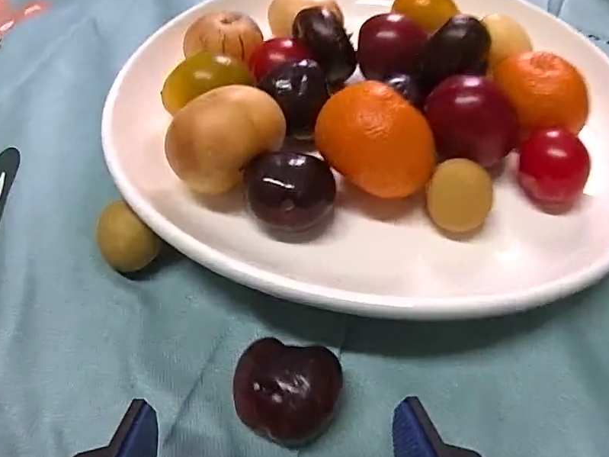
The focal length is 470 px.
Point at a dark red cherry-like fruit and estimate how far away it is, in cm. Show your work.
Position in the image: (286, 391)
Endpoints: (232, 384), (338, 402)
Apparent span = sqrt((338 - 232)^2 + (402 - 384)^2) = 108 px
Physical span: about 3.1 cm
Distance = focal length * physical span / apparent span = 470 * 3.1 / 108 = 13.5 cm
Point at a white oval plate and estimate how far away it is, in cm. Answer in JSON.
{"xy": [575, 264], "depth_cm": 12.7}
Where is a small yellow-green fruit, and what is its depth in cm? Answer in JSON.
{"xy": [126, 235], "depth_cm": 16.1}
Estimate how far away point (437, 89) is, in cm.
16.3
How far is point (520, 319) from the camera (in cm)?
14.9
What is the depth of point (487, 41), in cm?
16.9
